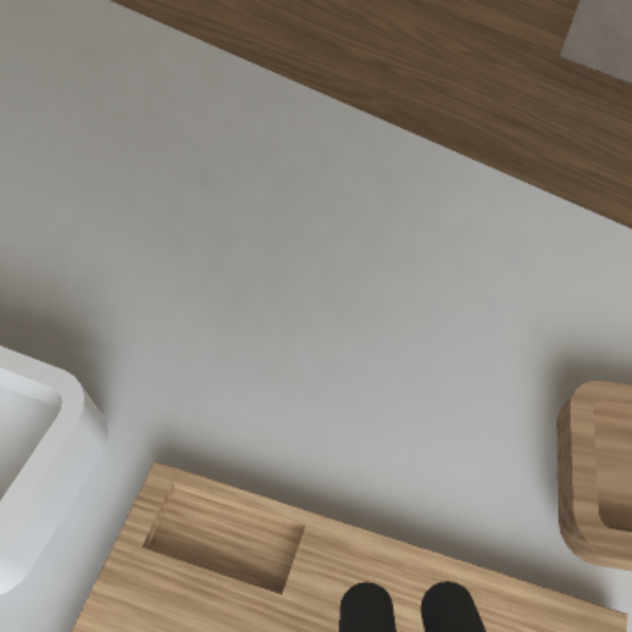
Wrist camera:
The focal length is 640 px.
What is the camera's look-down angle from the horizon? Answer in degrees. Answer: 58
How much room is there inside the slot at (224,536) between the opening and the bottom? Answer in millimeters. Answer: 7
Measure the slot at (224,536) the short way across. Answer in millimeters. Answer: 24
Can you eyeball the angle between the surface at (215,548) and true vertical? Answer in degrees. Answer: 90
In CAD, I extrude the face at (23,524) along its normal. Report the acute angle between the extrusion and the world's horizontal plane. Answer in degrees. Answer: 1
